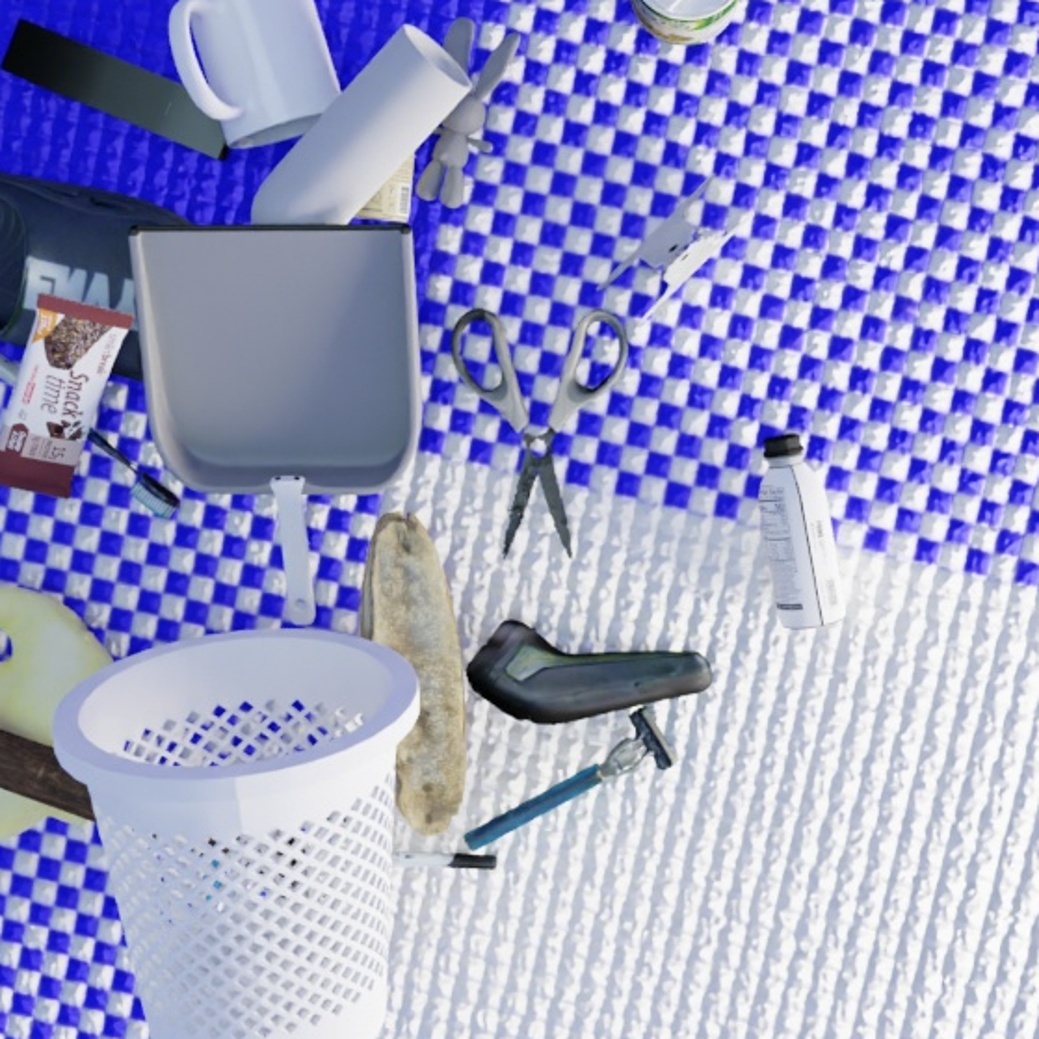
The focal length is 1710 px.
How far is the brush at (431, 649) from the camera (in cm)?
101.6
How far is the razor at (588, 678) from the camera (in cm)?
104.7
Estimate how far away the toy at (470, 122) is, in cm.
103.0
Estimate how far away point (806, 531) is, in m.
1.010
